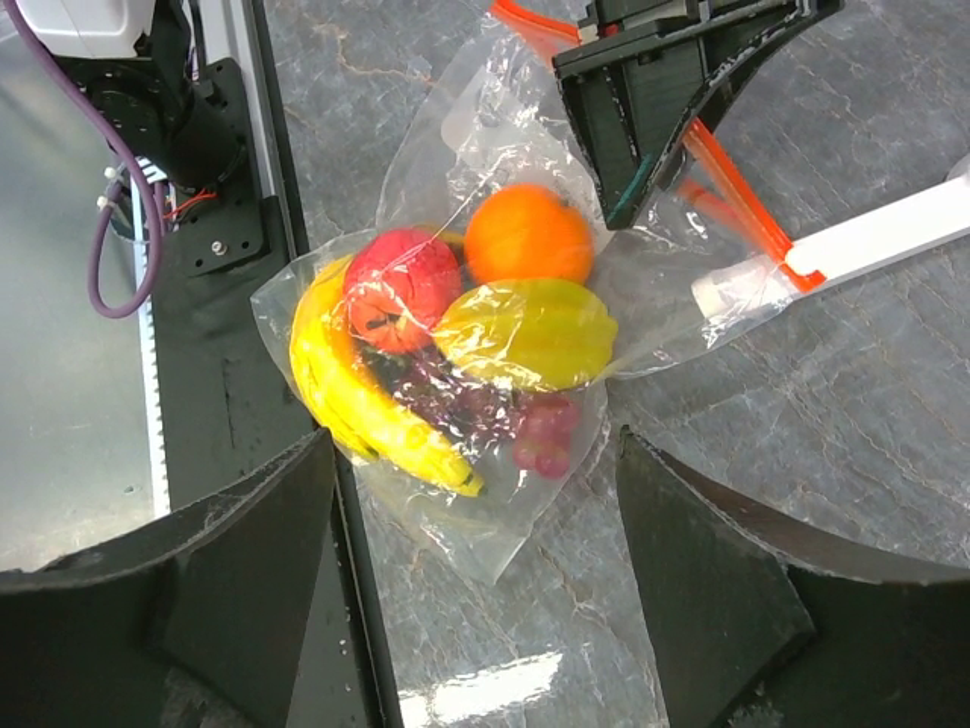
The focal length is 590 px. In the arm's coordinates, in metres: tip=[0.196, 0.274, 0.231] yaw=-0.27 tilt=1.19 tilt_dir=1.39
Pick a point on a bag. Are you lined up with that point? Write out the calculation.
Bag: at (500, 349)
Spot straight below the gripper: (555, 511)
Error right in the picture ≈ -0.017 m
Error up in the picture ≈ 0.074 m
Picture right, in the arm's axes = (cos(yaw), sin(yaw)) = (cos(-0.27), sin(-0.27)) = (0.964, -0.267)
Picture up, in the arm's axes = (-sin(yaw), cos(yaw)) = (0.267, 0.964)
Move = error right × picture right + error up × picture up = -0.017 × (0.964, -0.267) + 0.074 × (0.267, 0.964) = (0.003, 0.076) m
Goal = tip + move = (0.196, 0.274) + (0.003, 0.076) = (0.199, 0.350) m
Length of the move = √(0.003² + 0.076²) = 0.076 m
Lined up (within 0.02 m)? 0.076 ≥ 0.02, so no
